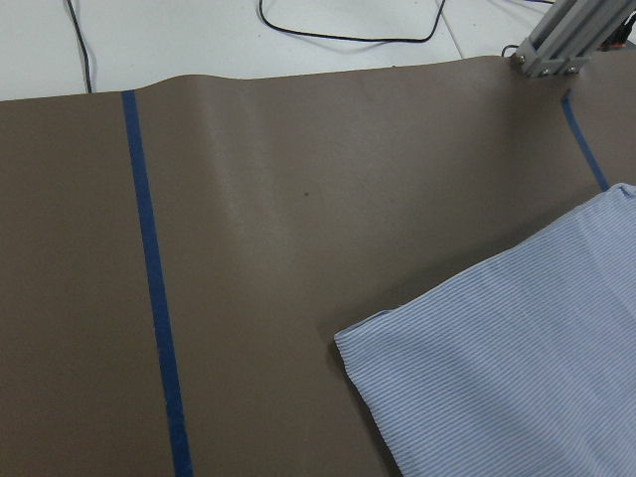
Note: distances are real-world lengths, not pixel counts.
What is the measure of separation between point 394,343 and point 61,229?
0.802 ft

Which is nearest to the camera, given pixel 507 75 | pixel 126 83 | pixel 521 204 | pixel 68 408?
pixel 68 408

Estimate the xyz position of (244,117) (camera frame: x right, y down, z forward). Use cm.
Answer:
(-6.0, -10.1, 38.0)

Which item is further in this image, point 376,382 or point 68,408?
point 376,382

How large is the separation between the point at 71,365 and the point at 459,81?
0.397 metres

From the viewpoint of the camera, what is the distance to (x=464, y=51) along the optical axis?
0.608 meters

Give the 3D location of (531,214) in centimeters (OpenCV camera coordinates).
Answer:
(18.3, -2.3, 39.7)

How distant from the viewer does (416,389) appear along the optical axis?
0.320 meters

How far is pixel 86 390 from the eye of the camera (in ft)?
0.931

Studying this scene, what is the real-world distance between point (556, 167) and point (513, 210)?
7.0 centimetres

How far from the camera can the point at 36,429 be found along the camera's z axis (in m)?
0.271

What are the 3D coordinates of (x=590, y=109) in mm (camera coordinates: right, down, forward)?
(270, -131, 457)

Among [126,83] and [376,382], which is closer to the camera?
[376,382]

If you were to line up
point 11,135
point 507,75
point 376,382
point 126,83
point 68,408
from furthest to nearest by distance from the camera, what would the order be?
1. point 126,83
2. point 507,75
3. point 11,135
4. point 376,382
5. point 68,408

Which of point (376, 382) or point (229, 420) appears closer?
point (229, 420)

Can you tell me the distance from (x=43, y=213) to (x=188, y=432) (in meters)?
0.180

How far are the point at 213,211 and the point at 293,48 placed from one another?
11.96 inches

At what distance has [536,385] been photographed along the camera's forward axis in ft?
1.098

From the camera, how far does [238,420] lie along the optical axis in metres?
0.292

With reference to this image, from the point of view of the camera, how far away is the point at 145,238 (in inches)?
12.82

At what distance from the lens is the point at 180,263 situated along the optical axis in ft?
1.063

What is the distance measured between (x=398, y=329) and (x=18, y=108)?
1.073ft

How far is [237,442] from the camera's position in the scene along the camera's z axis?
28.7 cm
